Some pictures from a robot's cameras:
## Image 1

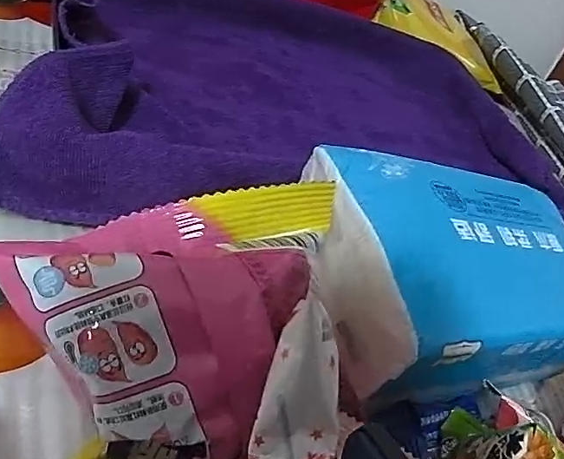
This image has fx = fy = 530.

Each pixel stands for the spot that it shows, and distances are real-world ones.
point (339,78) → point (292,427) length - 314mm.
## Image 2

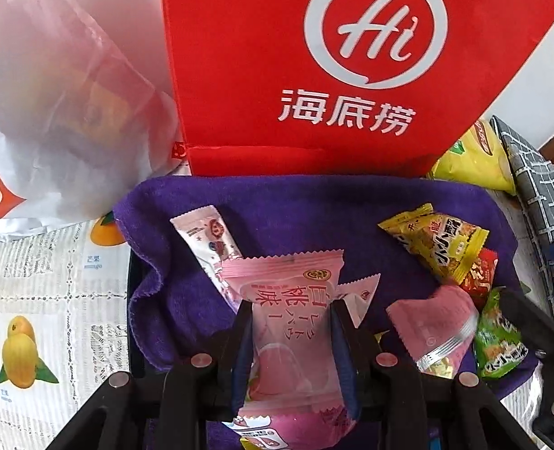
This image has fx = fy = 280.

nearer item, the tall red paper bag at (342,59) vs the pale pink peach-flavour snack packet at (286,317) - The pale pink peach-flavour snack packet.
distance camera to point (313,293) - 109mm.
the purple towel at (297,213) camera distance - 220mm.
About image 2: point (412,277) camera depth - 212mm.
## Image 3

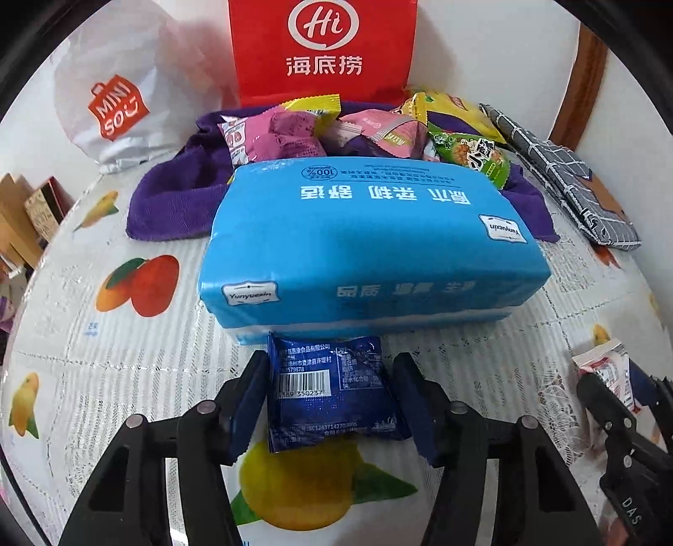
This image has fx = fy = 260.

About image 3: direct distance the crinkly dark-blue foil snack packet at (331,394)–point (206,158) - 220mm.
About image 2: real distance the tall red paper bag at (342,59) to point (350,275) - 154mm.
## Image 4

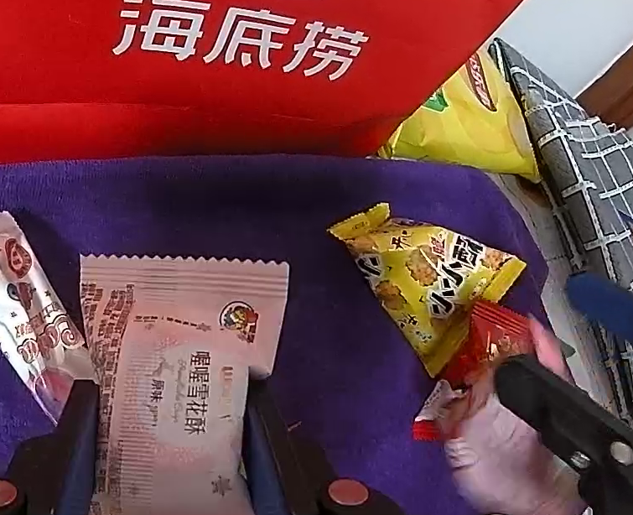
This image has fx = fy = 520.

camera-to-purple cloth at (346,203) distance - 257mm.
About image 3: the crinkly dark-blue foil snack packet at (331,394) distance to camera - 99mm.
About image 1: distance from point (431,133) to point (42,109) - 280mm.
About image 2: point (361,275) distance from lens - 209mm.
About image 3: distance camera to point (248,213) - 96mm.
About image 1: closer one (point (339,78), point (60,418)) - Point (60,418).
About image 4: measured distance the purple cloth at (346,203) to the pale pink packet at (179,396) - 170mm.
